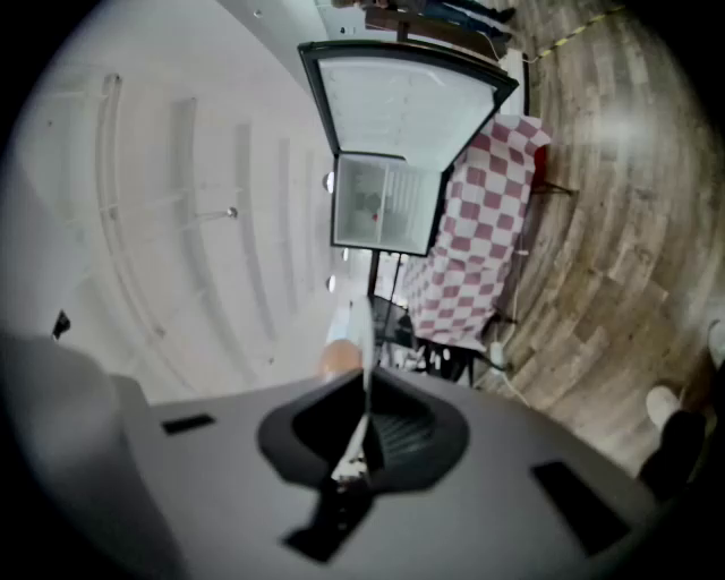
Looking at this photo, what's the depth of the surface at x=429, y=207?
67.5cm.
Looking at this photo, what's the depth of the surface at x=211, y=306?
222.6cm.
Looking at this photo, what's the depth of the surface at x=425, y=220?
71.6cm.
